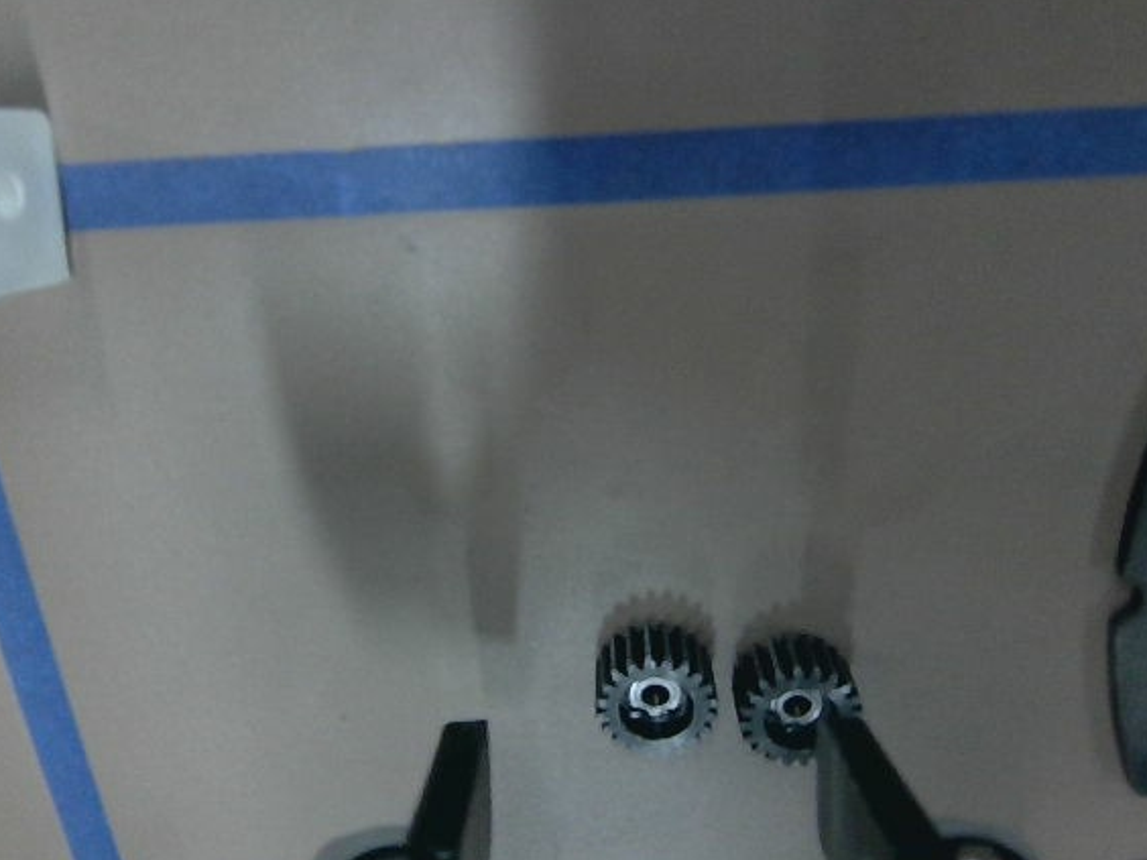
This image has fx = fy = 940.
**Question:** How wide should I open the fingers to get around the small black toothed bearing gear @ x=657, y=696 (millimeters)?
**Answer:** 21 mm.

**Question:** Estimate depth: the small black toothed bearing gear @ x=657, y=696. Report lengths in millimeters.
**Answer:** 172 mm.

